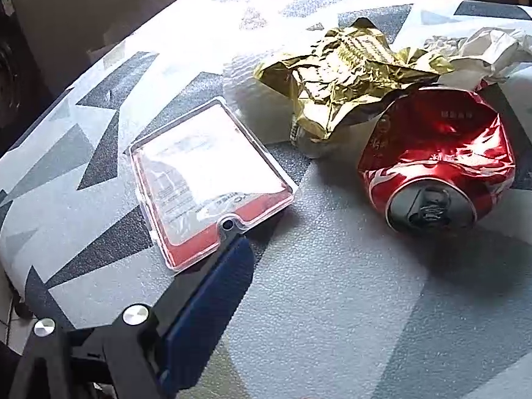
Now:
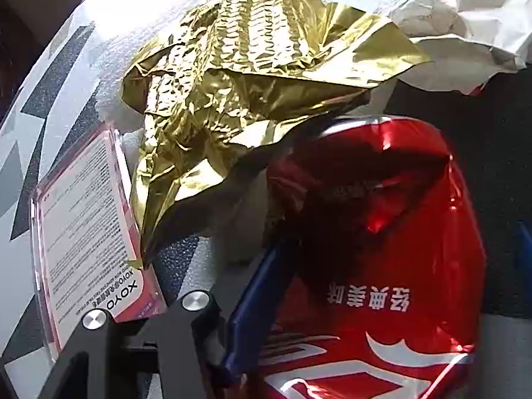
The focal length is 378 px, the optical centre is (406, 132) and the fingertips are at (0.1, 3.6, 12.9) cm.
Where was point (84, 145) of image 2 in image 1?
[193, 114]
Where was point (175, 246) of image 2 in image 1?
[295, 165]
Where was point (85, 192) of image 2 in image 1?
[197, 142]
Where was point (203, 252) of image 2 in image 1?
[313, 169]
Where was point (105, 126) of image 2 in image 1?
[218, 102]
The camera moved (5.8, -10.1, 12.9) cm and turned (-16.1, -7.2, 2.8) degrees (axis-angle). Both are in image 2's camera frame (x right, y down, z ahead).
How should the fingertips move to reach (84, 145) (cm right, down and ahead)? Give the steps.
Match in image 1: (193, 114)
Lens distortion: too large to triangulate
Depth by eye ≈ 18.8 cm
Right of the camera ≈ -22.0 cm
Down from the camera ≈ 1.0 cm
Offset = (right, down, depth) - fingertips = (-22.0, 1.0, 18.8) - (0.1, 3.6, 12.9) = (-22.1, -2.6, 5.9) cm
If I closed now, would that point be between the fingertips? no
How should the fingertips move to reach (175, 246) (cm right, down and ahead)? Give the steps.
Match in image 1: (295, 165)
Lens distortion: too large to triangulate
Depth by eye ≈ 15.3 cm
Right of the camera ≈ -11.2 cm
Down from the camera ≈ 5.6 cm
Offset = (right, down, depth) - fingertips = (-11.2, 5.6, 15.3) - (0.1, 3.6, 12.9) = (-11.3, 2.0, 2.4) cm
If I closed now, would that point be between the fingertips? no
